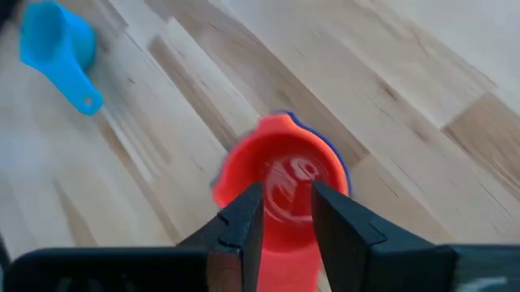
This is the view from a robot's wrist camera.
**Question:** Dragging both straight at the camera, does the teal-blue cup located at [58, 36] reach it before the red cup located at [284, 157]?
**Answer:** no

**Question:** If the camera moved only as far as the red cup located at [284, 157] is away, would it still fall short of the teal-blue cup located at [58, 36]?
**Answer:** yes

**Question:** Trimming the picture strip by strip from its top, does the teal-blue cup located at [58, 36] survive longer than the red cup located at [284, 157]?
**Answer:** no

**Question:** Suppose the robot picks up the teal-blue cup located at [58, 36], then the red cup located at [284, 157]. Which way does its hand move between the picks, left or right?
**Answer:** right

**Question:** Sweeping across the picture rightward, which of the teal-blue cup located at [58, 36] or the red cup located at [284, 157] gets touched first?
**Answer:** the teal-blue cup

